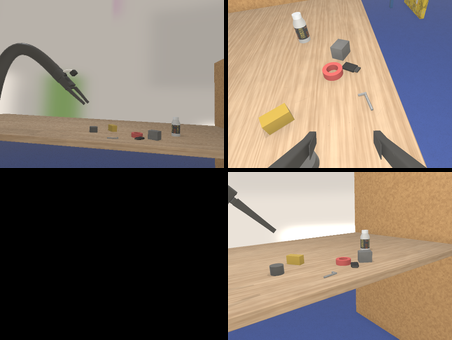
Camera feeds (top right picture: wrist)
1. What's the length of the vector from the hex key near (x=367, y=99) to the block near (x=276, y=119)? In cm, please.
19.8 centimetres
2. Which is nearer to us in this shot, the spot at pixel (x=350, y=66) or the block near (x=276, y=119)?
That would be the block near (x=276, y=119).
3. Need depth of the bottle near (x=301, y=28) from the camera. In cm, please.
That's 51.6 centimetres.
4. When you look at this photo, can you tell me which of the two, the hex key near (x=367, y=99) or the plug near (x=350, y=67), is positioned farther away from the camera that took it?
The plug is the farther one.
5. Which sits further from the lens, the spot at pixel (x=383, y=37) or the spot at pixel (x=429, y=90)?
The spot at pixel (x=383, y=37) is farther.
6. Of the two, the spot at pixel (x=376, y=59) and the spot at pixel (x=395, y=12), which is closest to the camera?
The spot at pixel (x=376, y=59) is closest.
